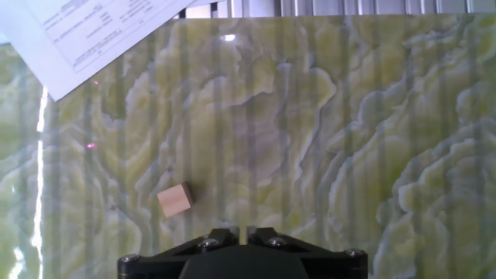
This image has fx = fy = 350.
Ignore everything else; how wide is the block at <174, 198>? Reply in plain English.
The real-world width of the block at <174, 198> is close to 3.4 centimeters.

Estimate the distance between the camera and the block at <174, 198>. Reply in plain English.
The camera is separated from the block at <174, 198> by 40.0 centimeters.

